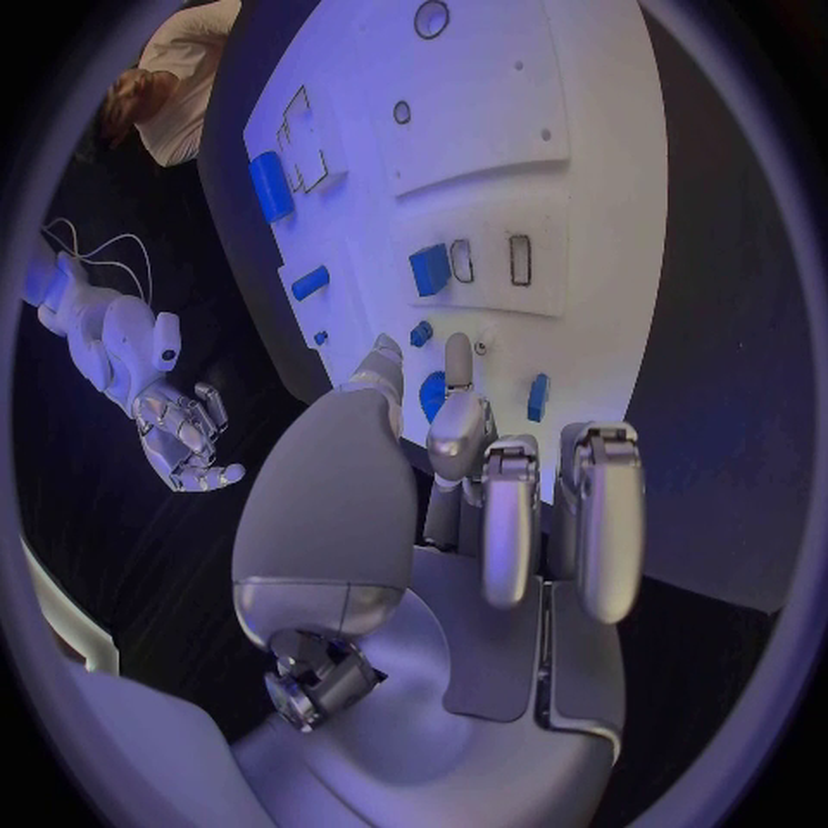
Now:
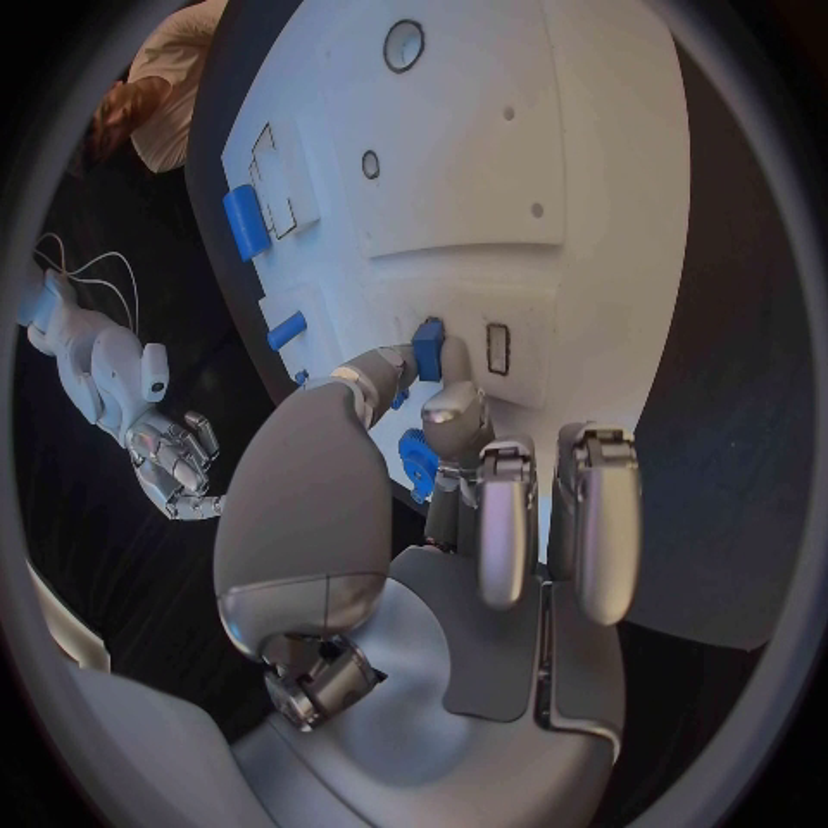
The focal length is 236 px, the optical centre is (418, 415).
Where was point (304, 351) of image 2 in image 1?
[325, 307]
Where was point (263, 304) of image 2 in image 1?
[282, 271]
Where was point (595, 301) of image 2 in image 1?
[601, 207]
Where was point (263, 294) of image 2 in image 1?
[281, 262]
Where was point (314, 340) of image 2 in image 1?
[336, 293]
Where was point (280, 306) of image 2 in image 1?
[303, 261]
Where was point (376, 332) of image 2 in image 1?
[402, 269]
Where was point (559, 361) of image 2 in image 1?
[576, 267]
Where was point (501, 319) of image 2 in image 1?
[522, 231]
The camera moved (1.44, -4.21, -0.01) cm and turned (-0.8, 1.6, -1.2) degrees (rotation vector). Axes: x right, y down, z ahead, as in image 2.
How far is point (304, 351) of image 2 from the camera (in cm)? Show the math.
Match in image 1: (325, 307)
Lens distortion: too large to triangulate
Depth by eye ≈ 22.7 cm
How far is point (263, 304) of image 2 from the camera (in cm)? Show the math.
Match in image 1: (282, 271)
Lens distortion: too large to triangulate
Depth by eye ≈ 23.1 cm
